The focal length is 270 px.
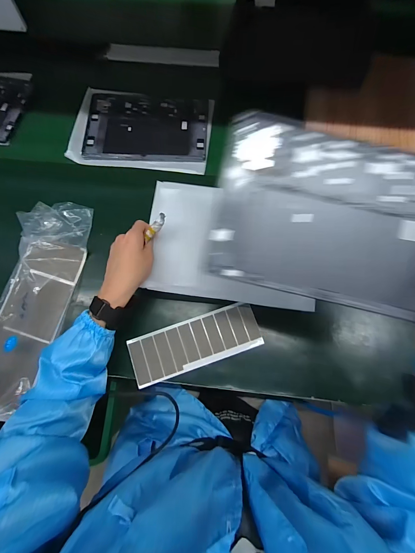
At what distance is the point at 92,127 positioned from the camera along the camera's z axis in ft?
1.897

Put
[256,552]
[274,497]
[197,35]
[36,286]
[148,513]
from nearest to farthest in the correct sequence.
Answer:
1. [256,552]
2. [148,513]
3. [274,497]
4. [36,286]
5. [197,35]

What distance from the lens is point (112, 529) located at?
27.0 cm

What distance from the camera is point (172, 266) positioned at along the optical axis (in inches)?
17.47

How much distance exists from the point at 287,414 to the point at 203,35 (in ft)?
4.175

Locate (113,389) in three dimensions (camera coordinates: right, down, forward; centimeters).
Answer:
(-20.3, 24.4, 58.7)

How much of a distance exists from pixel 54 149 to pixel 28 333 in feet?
1.209

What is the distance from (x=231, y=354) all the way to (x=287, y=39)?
2.350 feet

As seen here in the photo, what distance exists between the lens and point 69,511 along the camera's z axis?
27.8 centimetres

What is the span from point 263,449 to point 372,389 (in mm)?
222

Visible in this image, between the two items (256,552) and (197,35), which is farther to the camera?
(197,35)

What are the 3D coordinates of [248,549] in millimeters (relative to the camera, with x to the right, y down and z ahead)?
(37, 243, 242)

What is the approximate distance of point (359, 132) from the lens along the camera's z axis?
539 mm

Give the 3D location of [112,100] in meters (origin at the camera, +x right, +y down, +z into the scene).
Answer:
(-0.210, -0.387, 0.600)

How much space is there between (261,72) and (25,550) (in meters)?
0.917

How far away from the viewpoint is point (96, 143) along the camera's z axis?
0.568 meters

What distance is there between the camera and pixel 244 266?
294 mm

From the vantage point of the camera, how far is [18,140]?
57.6 centimetres

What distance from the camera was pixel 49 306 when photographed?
1.507 ft

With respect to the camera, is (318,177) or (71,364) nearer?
(318,177)

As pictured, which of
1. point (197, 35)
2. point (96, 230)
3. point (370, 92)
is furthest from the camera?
point (197, 35)

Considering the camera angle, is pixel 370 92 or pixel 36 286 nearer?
pixel 36 286

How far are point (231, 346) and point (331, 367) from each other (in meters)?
0.168
